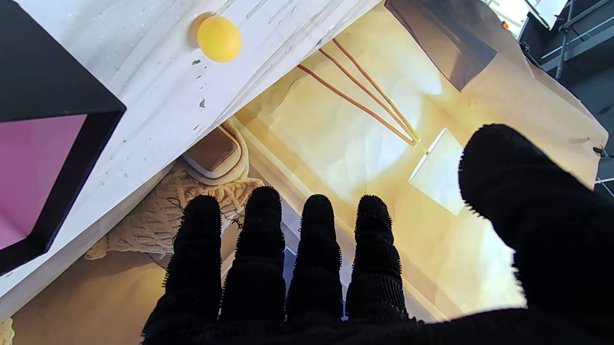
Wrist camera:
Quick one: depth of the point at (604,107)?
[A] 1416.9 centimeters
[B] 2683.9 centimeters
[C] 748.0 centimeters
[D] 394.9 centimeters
D
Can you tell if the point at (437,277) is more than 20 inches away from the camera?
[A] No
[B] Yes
B
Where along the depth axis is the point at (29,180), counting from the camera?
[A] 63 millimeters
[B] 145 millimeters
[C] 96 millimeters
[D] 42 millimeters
B
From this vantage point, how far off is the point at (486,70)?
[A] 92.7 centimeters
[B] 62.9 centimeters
A
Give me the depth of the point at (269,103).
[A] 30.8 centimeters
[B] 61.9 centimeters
B
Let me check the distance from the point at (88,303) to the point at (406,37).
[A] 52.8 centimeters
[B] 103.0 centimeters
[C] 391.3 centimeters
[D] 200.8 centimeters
B
